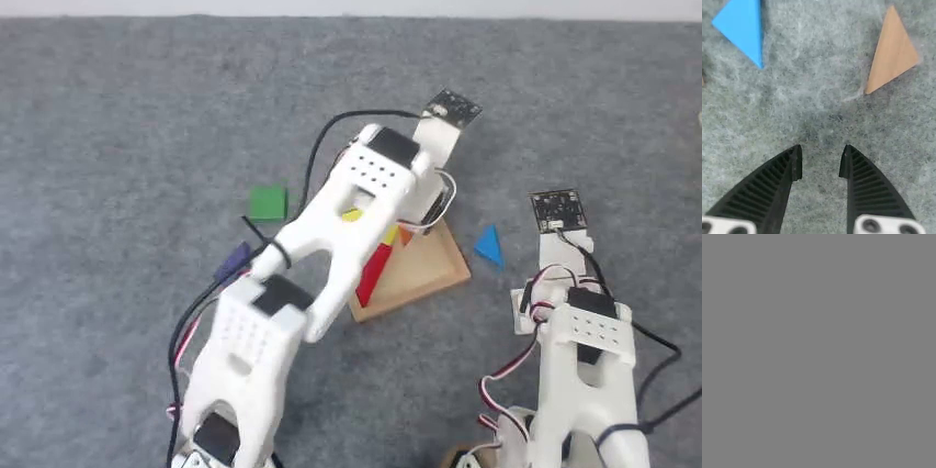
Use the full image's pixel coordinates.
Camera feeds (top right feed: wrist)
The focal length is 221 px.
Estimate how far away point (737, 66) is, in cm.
12.6
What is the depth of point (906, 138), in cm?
14.0
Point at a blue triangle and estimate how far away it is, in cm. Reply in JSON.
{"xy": [743, 24], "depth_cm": 11.6}
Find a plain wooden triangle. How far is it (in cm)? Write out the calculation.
Pixel: (891, 51)
Edge pixels: (876, 48), (918, 60)
Apparent span = √((918 - 876)² + (60 - 48)²) = 44 px
Physical span ≈ 2.4 cm
Depth = focal length · physical span / apparent span = 221 · 2.4 / 44 = 12.1 cm
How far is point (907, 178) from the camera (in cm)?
14.4
